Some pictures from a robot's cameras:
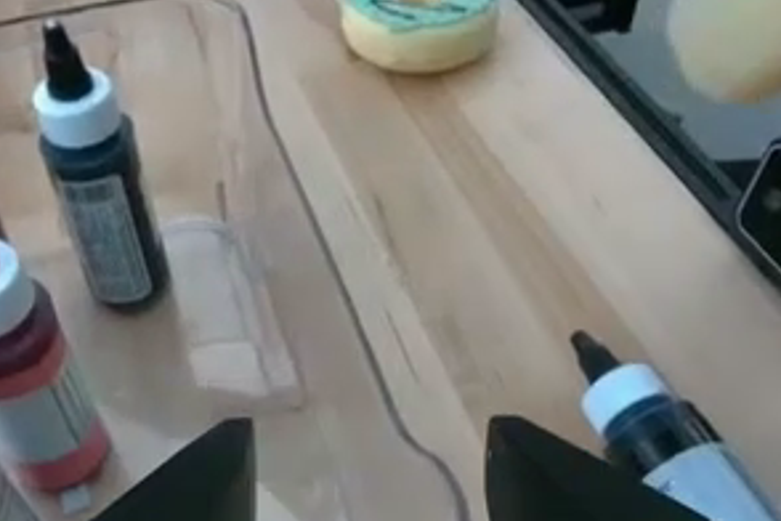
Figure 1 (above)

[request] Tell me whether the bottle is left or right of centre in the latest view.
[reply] left
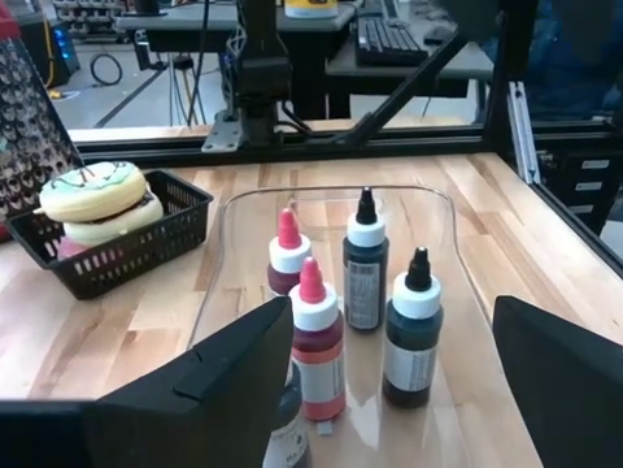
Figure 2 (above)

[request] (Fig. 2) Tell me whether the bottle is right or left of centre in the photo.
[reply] right
